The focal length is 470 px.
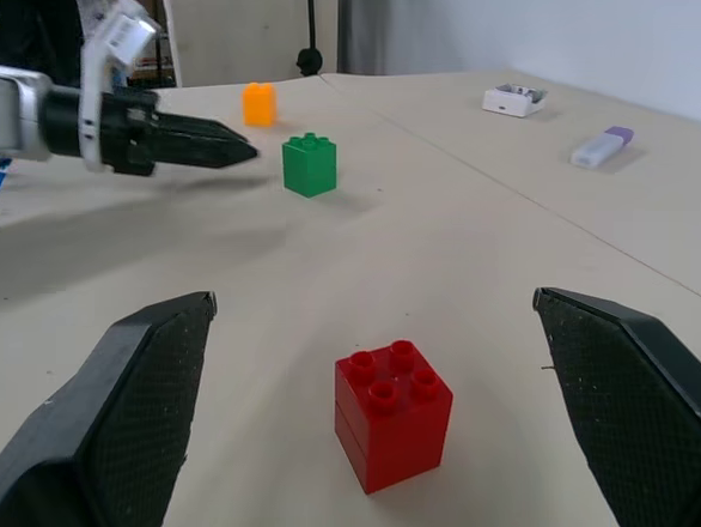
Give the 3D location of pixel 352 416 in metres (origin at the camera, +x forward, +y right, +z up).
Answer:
(0.167, 0.001, -0.054)

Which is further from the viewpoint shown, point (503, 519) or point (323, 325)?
point (323, 325)

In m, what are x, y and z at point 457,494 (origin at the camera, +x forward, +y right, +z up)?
(0.169, 0.039, -0.083)

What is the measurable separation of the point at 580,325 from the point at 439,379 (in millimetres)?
82

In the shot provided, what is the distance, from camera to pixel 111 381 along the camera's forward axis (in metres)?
0.064

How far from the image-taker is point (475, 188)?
1.333 feet

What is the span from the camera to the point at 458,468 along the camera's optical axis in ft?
0.583

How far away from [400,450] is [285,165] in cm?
27.7

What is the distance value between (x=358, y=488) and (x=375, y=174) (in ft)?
1.000

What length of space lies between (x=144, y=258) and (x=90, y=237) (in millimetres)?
51

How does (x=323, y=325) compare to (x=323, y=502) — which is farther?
(x=323, y=325)

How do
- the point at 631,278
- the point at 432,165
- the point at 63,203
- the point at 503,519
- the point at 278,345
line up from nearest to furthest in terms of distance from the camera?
the point at 503,519 → the point at 278,345 → the point at 631,278 → the point at 63,203 → the point at 432,165

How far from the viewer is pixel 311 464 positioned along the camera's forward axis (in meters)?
0.179

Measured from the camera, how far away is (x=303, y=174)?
0.377 meters

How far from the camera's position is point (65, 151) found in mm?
330

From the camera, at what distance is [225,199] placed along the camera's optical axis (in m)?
0.377

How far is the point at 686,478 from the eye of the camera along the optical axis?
6.0 cm

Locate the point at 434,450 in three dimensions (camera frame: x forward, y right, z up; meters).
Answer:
(0.172, 0.031, -0.068)

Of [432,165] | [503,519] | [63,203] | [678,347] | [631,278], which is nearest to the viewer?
[678,347]

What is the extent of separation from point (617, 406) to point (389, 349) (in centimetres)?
10.7

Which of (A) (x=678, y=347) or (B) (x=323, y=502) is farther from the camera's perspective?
(B) (x=323, y=502)

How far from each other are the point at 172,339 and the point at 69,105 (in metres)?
0.310

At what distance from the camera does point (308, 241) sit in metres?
0.324
